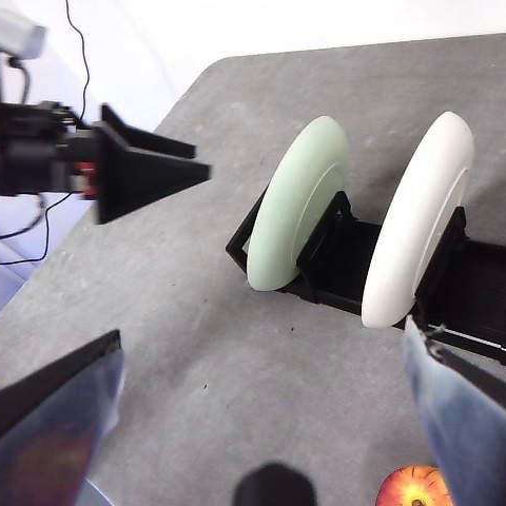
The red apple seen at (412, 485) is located 0.284 meters from the end effector's fingertips.
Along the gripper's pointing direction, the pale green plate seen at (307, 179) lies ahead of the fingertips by 0.308 meters.
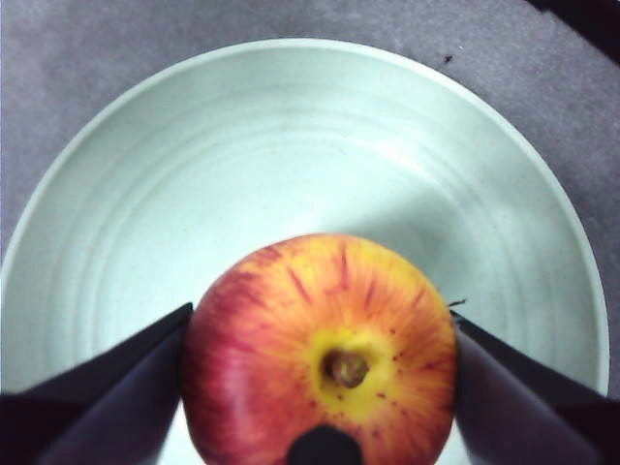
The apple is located 0.038 meters from the end effector's fingertips.
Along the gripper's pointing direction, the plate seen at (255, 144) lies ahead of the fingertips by 0.058 meters.
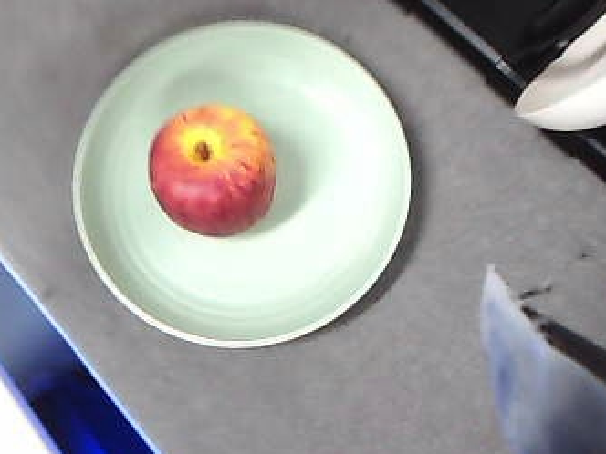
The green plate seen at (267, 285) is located 0.349 meters from the end effector's fingertips.
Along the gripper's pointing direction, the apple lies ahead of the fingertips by 0.298 meters.
